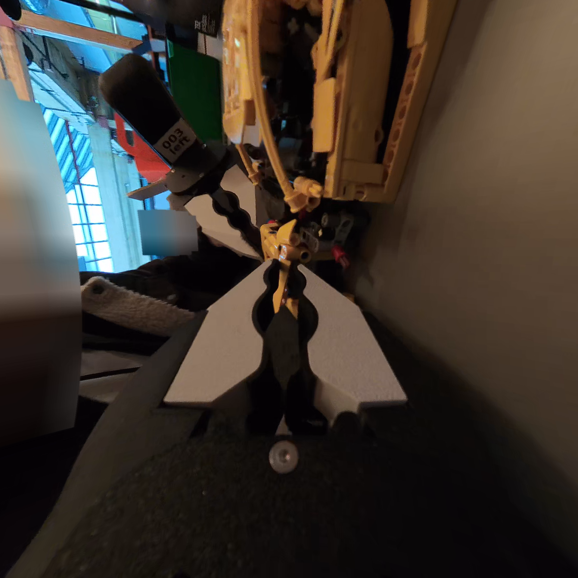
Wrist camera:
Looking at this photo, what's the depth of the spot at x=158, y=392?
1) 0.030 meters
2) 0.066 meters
2)
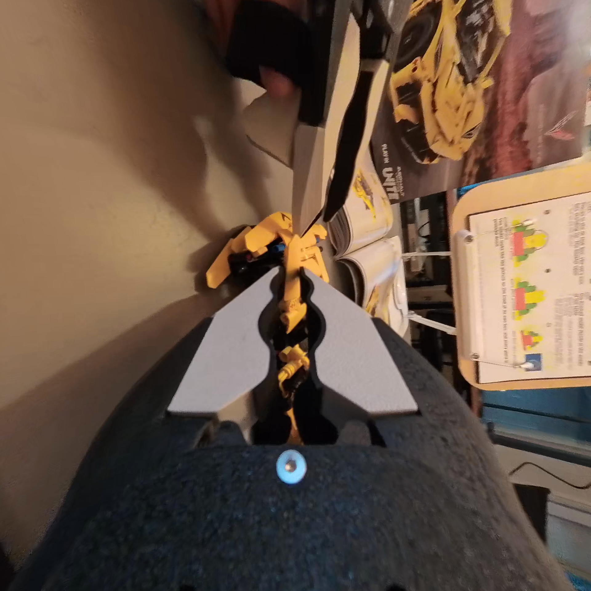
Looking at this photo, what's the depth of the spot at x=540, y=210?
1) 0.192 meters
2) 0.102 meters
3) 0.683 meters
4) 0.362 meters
4)
